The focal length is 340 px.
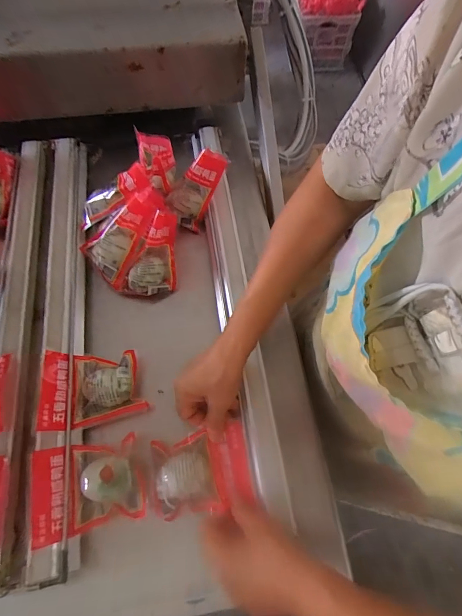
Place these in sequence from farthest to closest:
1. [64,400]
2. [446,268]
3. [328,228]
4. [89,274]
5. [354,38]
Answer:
[354,38], [89,274], [64,400], [328,228], [446,268]

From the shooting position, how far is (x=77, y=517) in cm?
35.0

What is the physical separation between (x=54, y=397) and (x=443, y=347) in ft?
1.271

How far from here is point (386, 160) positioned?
24.9 cm

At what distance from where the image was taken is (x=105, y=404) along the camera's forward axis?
1.298 feet

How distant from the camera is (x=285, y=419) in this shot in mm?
535

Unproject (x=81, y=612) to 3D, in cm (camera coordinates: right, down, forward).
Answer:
(-15.0, 30.6, 33.8)

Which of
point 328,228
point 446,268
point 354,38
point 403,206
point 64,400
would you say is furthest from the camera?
point 354,38

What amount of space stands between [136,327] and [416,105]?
0.451 metres

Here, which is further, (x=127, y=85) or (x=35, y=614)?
(x=127, y=85)

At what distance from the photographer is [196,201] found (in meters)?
0.502

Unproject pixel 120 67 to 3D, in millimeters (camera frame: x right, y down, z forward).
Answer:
(-161, -351, 491)

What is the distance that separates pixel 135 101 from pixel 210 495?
0.577 meters

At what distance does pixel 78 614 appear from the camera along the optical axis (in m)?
0.337

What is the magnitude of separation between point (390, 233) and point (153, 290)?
32.0cm

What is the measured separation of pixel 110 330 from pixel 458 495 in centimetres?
46.4

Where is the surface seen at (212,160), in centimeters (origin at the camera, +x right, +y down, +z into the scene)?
(-2.6, -20.3, 46.4)

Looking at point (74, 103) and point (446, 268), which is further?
point (74, 103)

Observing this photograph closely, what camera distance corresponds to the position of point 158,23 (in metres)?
0.527

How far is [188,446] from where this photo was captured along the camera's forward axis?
1.259 feet

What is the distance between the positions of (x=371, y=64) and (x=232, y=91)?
1.701 meters

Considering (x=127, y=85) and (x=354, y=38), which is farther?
(x=354, y=38)

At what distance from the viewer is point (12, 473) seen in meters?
0.350
